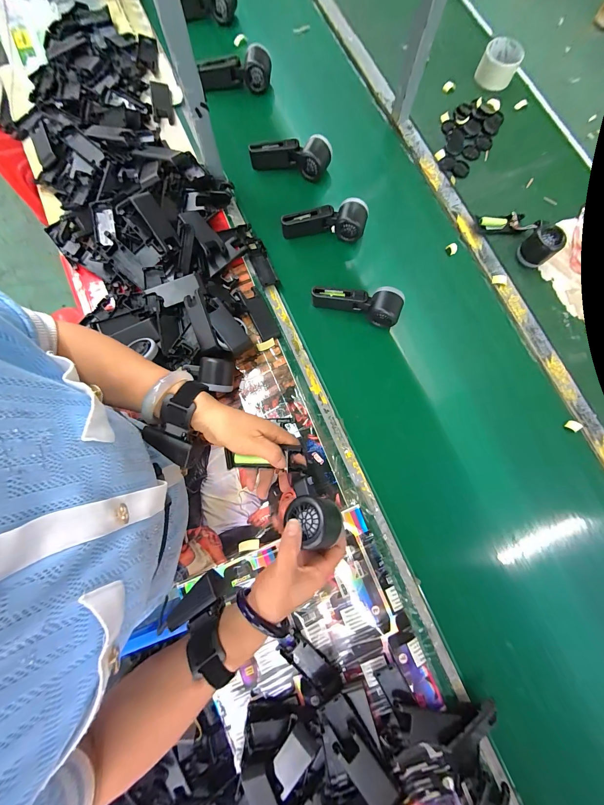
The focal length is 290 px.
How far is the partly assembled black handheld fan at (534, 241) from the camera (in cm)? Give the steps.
Opposite edges: (475, 218), (564, 247)
Actual size ≈ 18.4 cm
Size in pixels = √((564 - 475)² + (247 - 218)²) = 94 px
Depth = focal length · actual size / size in pixels = 290 · 18.4 / 94 = 56.8 cm
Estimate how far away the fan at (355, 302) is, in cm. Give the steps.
Opposite edges: (312, 289), (400, 316)
Actual size ≈ 17.4 cm
Size in pixels = √((400 - 312)² + (316 - 289)²) = 92 px
Depth = focal length · actual size / size in pixels = 290 · 17.4 / 92 = 54.8 cm
